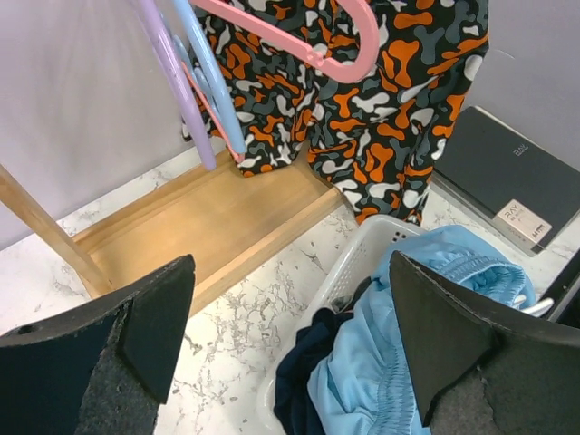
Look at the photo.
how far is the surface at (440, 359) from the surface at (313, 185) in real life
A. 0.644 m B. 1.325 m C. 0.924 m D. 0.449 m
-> A. 0.644 m
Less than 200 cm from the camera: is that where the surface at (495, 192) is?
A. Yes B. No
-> A. Yes
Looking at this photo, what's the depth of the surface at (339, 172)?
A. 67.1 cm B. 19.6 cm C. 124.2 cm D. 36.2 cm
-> A. 67.1 cm
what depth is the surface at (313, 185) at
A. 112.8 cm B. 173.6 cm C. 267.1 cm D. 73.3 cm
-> D. 73.3 cm
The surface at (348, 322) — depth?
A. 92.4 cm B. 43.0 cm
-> B. 43.0 cm
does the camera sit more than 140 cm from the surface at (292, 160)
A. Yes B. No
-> B. No
